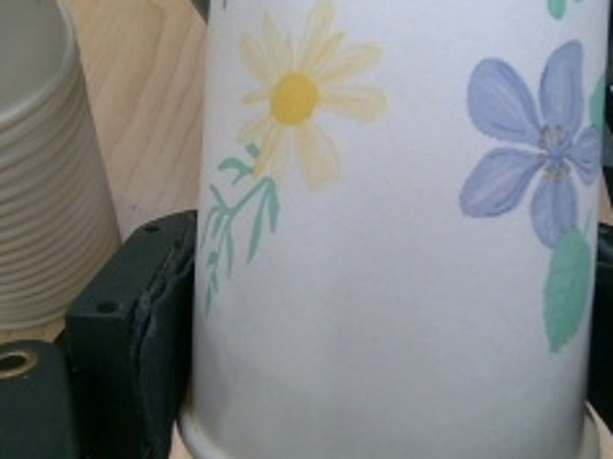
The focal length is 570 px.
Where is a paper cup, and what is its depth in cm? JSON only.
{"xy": [388, 418], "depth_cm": 6.6}
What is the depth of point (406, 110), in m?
0.062
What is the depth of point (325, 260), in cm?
6.6
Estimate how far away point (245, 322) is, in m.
0.072
